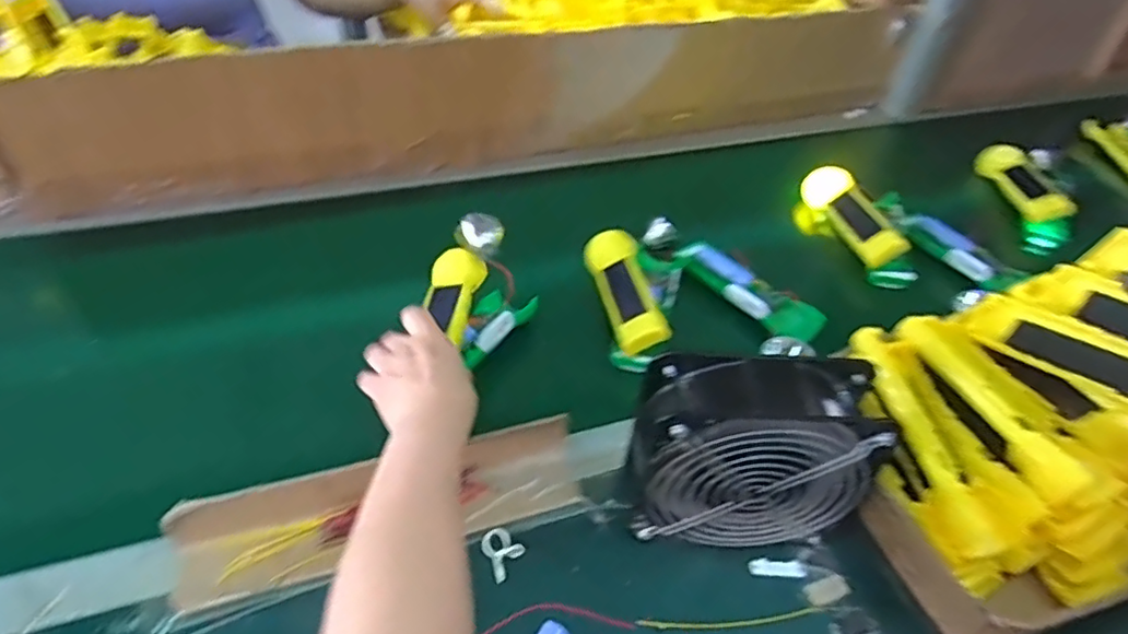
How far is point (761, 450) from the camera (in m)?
0.413
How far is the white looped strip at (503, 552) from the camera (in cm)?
45.8
